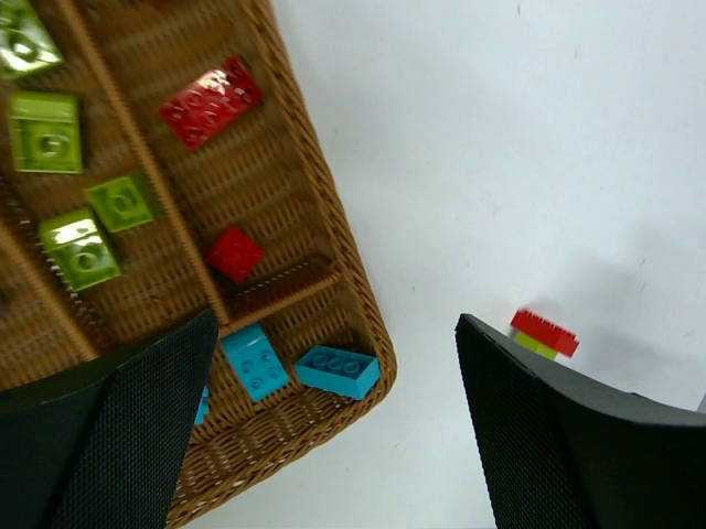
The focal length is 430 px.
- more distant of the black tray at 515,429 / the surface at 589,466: can't see any black tray
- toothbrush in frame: no
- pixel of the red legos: 210,101
